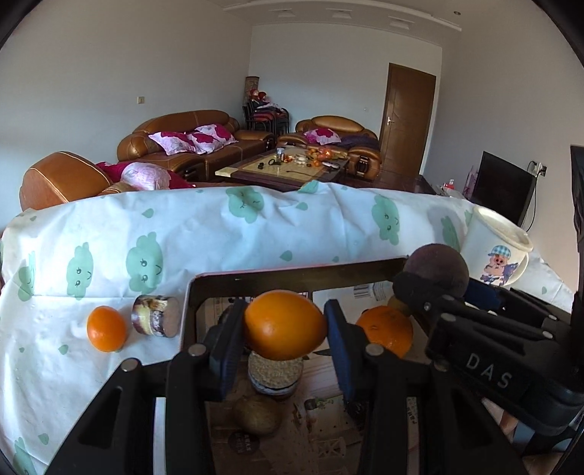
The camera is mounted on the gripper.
Input: Tell me if the spot at 141,317 is nearer to the camera than 230mm.
[A] No
[B] Yes
Output: B
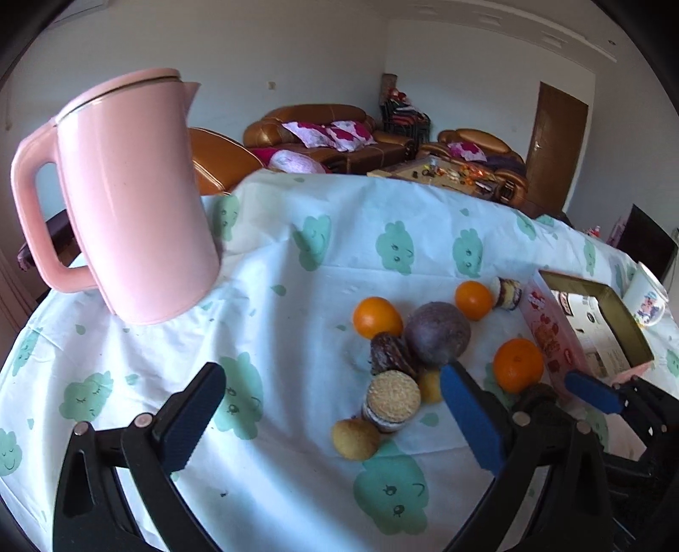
Input: Tell me if the spot at 459,219 is nearer to the camera than 120mm.
[A] No
[B] Yes
Output: A
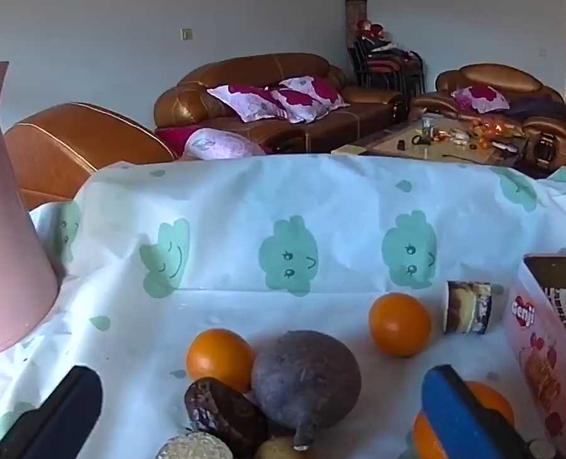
Input: Tell me if the spot at 369,349 is nearer to the camera than 500mm.
[A] No
[B] Yes
Output: B
